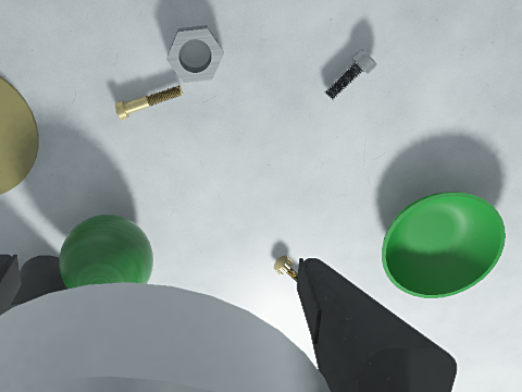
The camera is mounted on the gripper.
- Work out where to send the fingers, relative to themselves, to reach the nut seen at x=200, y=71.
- 0.6 inches to the right, 0.7 inches up and 8.3 inches forward from the fingertips.
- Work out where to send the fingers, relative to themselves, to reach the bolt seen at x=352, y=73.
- 4.5 inches to the right, 0.6 inches up and 8.4 inches forward from the fingertips.
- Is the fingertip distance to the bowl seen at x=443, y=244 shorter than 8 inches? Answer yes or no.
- no
